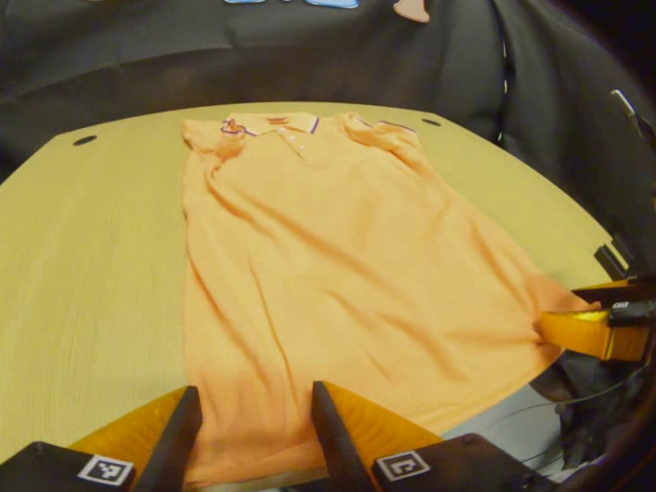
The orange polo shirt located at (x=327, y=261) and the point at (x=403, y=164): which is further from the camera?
The point at (x=403, y=164), by depth.

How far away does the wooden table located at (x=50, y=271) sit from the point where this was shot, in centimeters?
Close to 17.1 centimeters.

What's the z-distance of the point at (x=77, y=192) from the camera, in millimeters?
Somewhere near 274 millimeters.

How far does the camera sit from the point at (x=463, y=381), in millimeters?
Somewhere near 164 millimeters.

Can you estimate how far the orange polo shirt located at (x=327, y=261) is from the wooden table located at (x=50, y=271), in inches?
I'd say 9.7 inches.

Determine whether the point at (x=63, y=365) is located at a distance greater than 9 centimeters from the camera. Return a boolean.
True

